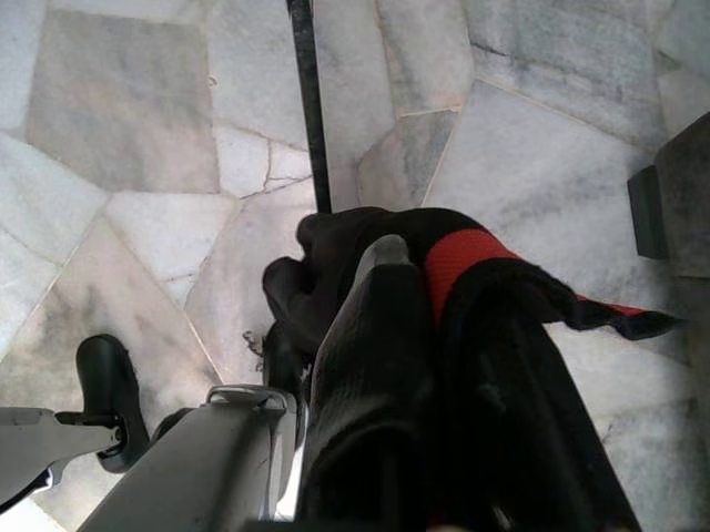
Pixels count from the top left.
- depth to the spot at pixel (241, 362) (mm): 641
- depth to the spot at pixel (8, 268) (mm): 637
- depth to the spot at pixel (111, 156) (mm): 649
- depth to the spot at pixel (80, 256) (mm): 641
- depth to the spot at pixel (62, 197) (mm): 645
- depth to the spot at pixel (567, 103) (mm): 696
